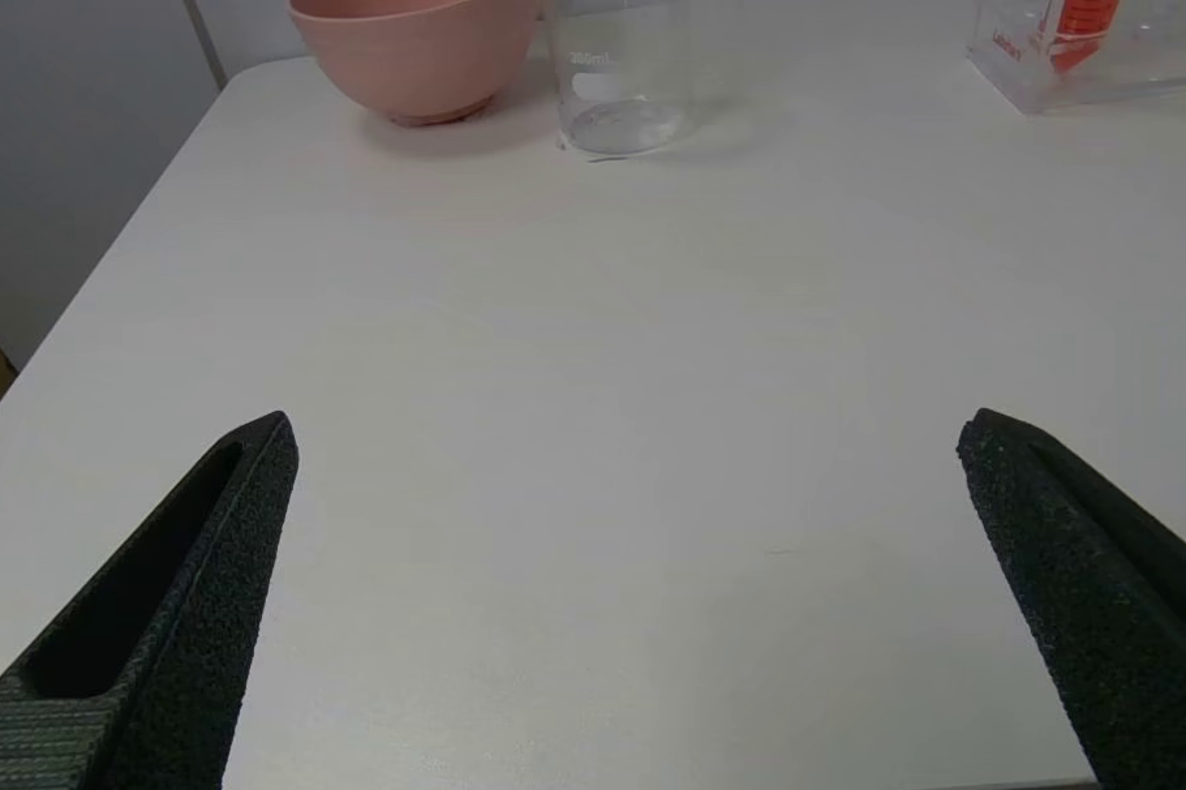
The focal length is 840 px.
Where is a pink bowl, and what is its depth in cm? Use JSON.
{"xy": [422, 56], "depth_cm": 45.4}
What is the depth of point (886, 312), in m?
0.328
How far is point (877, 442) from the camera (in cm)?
28.2
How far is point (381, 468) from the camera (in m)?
0.307
